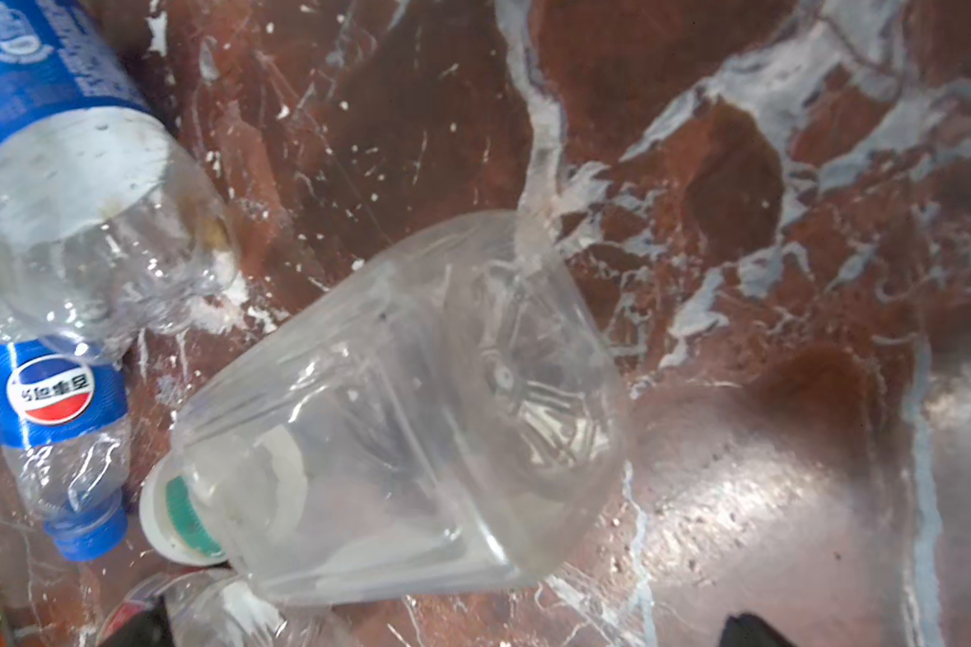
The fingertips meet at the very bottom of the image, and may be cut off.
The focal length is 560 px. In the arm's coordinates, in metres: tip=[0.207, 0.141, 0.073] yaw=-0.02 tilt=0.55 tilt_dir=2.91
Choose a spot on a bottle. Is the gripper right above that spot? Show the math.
Bottle: pixel (92, 206)
Spot straight below the gripper: (559, 443)
Gap right in the image ≈ -0.109 m
Gap up in the image ≈ 0.057 m
Image right, in the arm's axes = (cos(yaw), sin(yaw)) = (cos(-0.02), sin(-0.02)) = (1.000, -0.020)
Image up, in the arm's axes = (-sin(yaw), cos(yaw)) = (0.020, 1.000)
Move = gap right × image right + gap up × image up = -0.109 × (1.000, -0.020) + 0.057 × (0.020, 1.000) = (-0.108, 0.059) m
New position = tip + move = (0.207, 0.141) + (-0.108, 0.059) = (0.099, 0.200) m
Distance to move = √((-0.108)² + 0.059²) = 0.123 m
Lined up (within 0.02 m)? 0.123 ≥ 0.02, so no
